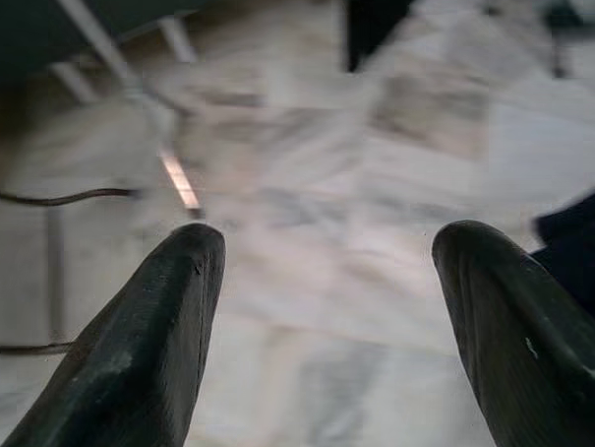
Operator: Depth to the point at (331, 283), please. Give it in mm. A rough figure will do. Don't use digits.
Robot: eight hundred ninety-four millimetres
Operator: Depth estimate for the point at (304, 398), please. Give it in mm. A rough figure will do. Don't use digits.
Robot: eight hundred eight millimetres
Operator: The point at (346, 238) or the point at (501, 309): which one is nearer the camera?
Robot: the point at (501, 309)
